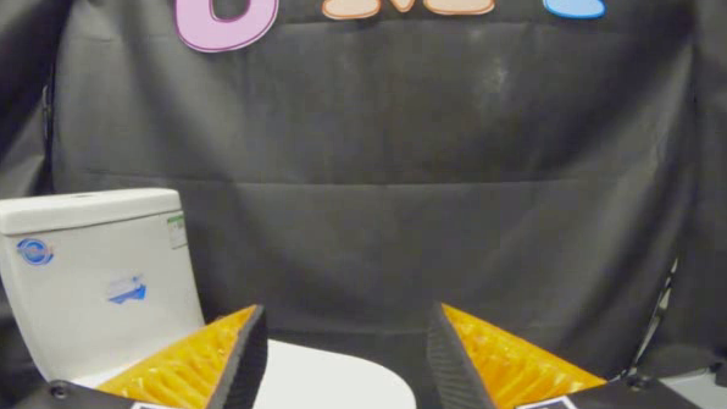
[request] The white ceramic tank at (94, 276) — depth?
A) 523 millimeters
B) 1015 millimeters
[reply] A)
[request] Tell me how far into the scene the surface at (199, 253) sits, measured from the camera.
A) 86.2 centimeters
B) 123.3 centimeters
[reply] A)
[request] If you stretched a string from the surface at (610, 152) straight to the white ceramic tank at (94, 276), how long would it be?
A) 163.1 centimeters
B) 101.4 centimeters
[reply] B)
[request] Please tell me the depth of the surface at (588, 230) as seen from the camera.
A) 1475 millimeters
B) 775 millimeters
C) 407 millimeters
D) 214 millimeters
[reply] B)
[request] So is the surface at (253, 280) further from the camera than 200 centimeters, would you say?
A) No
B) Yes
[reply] A)
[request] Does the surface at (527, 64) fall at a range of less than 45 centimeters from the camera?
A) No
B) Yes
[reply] A)
